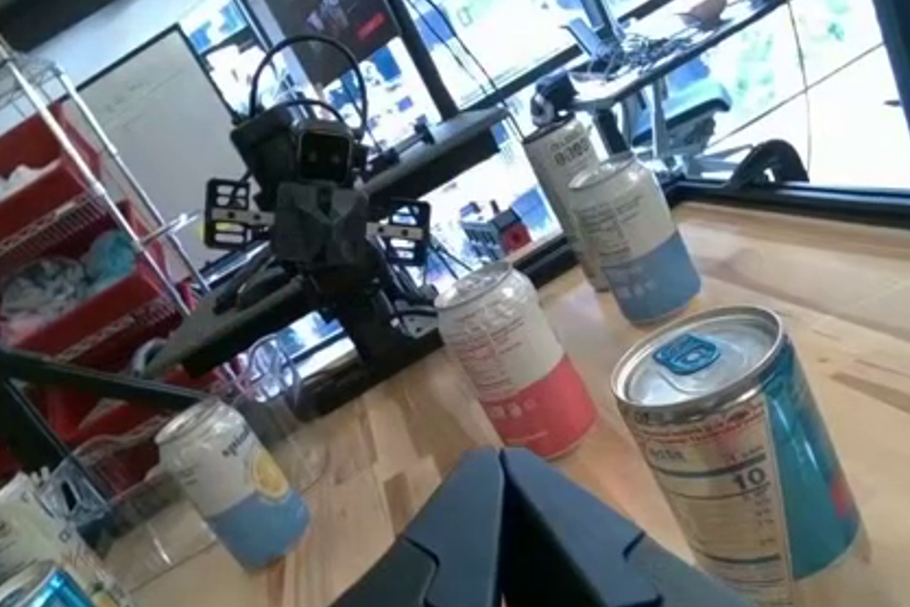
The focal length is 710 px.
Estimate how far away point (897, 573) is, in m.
0.268
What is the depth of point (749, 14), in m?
2.365
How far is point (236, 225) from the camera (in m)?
0.570
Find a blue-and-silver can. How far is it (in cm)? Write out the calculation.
Pixel: (714, 398)
Edges: (669, 501), (828, 436)
Apparent size = sqrt((828 - 669)^2 + (501 - 436)^2) = 172 px
Real size ≈ 4.9 cm
Depth = focal length * real size / apparent size = 710 * 4.9 / 172 = 20.2 cm
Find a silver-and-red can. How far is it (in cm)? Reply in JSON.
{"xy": [559, 147], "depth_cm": 60.9}
